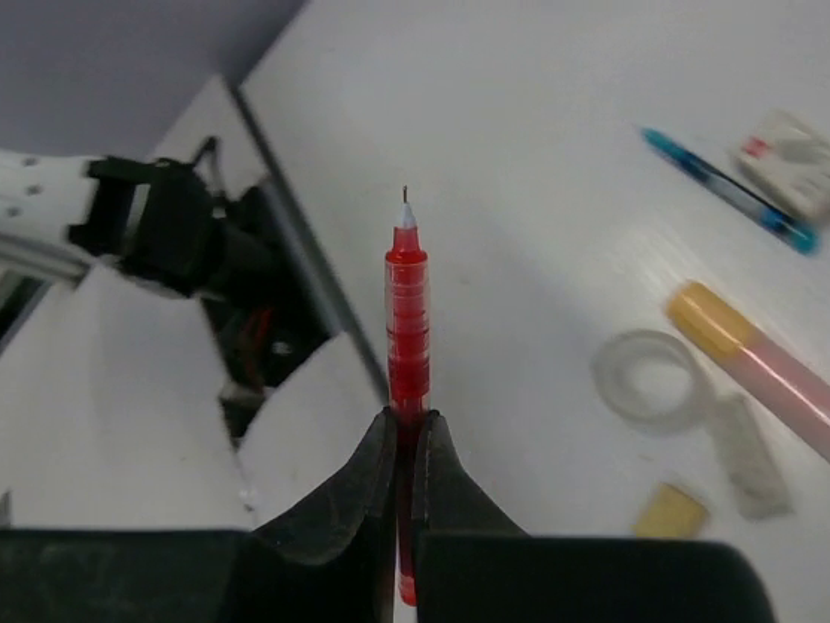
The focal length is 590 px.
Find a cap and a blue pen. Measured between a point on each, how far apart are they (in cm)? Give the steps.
Cap: pixel (698, 312), depth ≈ 28.5 cm
Blue pen: pixel (777, 222), depth ≈ 28.1 cm
Gap in the image plane ≈ 5.7 cm
Depth gap = 28.5 − 28.1 = 0.4 cm
Distance = √(gap in the image plane² + depth gap²) = √(5.7² + 0.4²) = 5.7 cm
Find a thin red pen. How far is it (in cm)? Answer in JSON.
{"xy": [407, 261], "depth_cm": 12.3}
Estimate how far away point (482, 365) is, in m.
0.366
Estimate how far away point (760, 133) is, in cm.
28.7
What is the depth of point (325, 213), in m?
0.490
